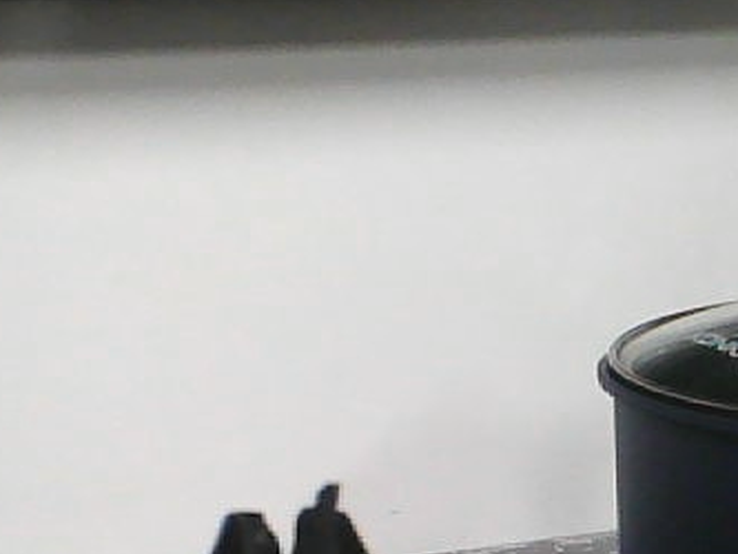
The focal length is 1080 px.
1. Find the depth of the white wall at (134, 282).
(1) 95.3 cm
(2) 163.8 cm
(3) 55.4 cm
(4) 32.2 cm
(3) 55.4 cm
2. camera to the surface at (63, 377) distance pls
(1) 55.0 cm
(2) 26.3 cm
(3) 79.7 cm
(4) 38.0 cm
(1) 55.0 cm
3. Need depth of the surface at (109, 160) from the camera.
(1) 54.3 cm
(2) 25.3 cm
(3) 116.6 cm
(1) 54.3 cm
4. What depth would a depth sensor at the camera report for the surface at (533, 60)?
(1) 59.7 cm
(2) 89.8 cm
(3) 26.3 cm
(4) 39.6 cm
(1) 59.7 cm
